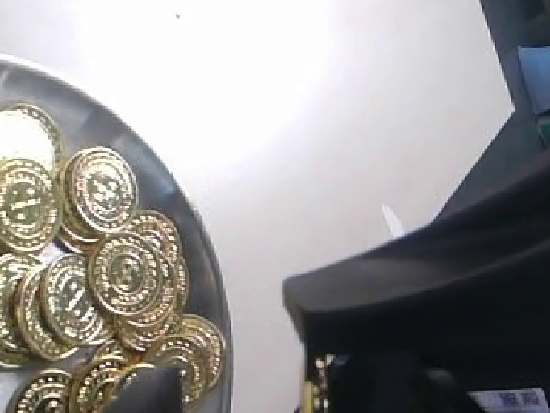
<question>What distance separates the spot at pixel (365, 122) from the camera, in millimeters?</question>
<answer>535mm.</answer>
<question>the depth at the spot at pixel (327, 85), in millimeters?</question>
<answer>498mm.</answer>
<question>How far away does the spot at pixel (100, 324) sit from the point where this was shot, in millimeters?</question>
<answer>295mm.</answer>
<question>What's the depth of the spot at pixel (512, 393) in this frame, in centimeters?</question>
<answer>45.5cm.</answer>
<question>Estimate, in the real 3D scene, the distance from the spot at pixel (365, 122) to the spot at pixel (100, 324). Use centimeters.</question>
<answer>29.3cm.</answer>
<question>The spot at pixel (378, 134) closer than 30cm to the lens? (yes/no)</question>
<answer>No.</answer>
